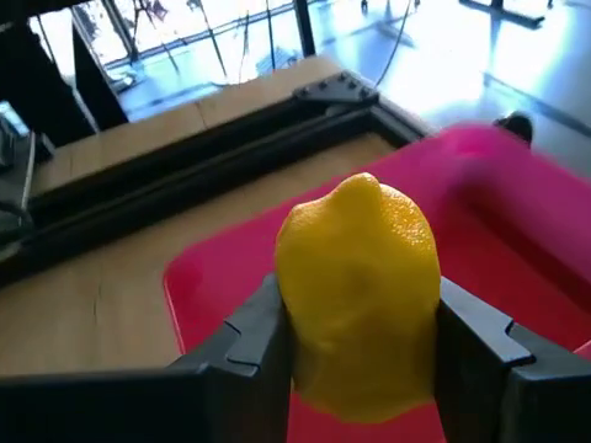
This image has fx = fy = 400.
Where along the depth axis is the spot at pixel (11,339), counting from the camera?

around 26.3 centimeters

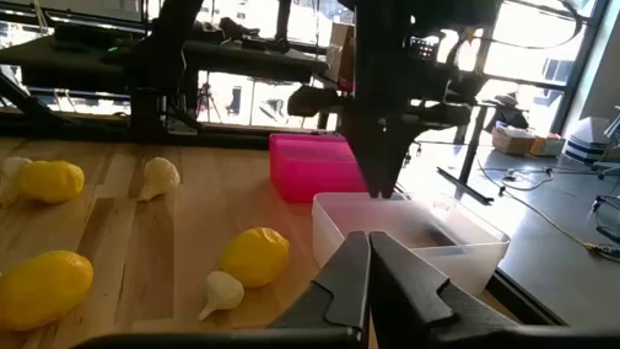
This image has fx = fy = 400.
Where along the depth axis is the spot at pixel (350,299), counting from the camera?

around 6.7 centimeters

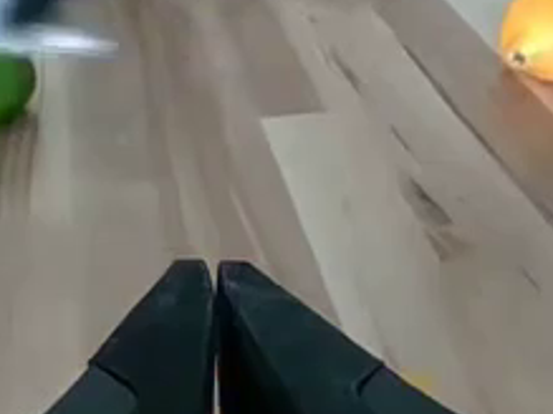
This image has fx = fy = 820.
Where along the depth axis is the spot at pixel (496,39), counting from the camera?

around 45.0 centimeters

